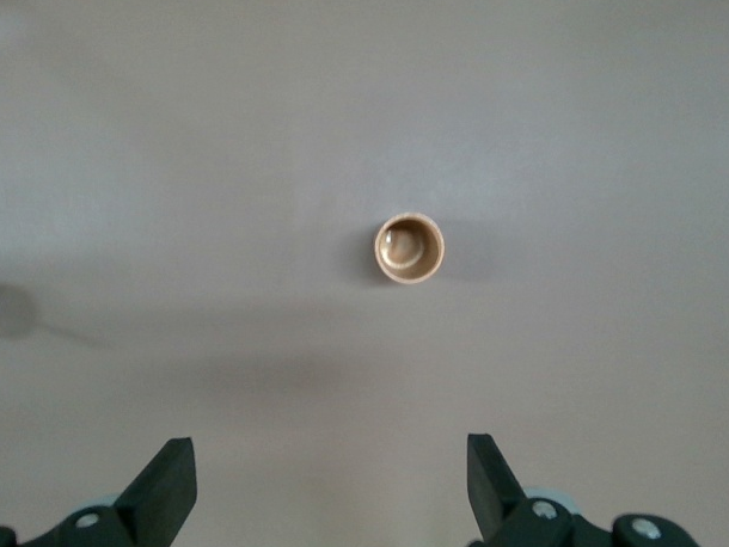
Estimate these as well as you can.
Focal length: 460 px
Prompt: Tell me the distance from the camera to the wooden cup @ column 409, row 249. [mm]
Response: Looks like 646 millimetres.

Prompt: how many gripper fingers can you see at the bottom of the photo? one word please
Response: two

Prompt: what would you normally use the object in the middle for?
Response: it looks like a small cup, which is normally used for holding a drink.

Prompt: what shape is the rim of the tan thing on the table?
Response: its rim is round, like a circle.

